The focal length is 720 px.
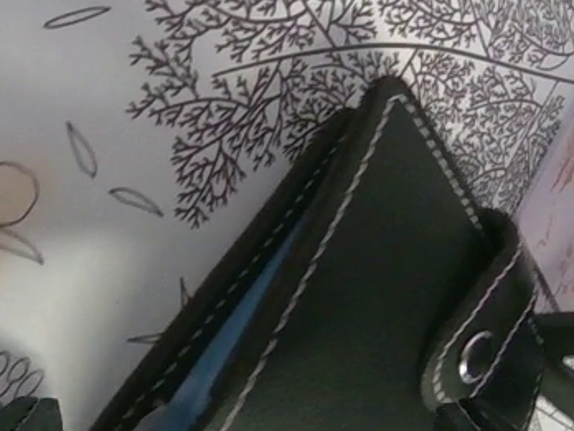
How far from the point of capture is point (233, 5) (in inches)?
4.04

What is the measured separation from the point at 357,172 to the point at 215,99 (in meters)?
0.03

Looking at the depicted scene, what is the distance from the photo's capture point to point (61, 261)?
9.3cm

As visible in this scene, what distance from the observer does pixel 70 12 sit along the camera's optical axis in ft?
0.28

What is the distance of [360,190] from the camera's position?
0.11 m

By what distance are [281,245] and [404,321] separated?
0.03 m

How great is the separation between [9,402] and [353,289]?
0.175ft

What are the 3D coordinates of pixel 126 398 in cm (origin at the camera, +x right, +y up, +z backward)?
(-2.4, -2.7, -10.4)

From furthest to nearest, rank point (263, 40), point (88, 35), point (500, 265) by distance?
point (500, 265) → point (263, 40) → point (88, 35)

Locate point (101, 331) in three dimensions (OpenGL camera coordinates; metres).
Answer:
(-0.027, -0.016, -0.101)

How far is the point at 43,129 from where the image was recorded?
0.09m

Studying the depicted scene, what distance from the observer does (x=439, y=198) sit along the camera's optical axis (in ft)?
0.41

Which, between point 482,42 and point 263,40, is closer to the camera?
point 263,40

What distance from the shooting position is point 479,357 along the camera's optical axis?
141mm

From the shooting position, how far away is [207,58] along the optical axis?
10.2cm

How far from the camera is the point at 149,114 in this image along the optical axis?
0.318 ft

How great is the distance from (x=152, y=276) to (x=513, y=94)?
10.2 centimetres

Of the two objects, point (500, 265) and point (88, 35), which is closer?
point (88, 35)

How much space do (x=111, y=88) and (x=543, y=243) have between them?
0.452 feet

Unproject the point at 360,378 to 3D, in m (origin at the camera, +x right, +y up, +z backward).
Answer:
(0.012, -0.027, -0.121)

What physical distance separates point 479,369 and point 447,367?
0.42 inches

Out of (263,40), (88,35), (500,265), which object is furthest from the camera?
(500,265)

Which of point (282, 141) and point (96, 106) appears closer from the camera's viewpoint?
point (96, 106)
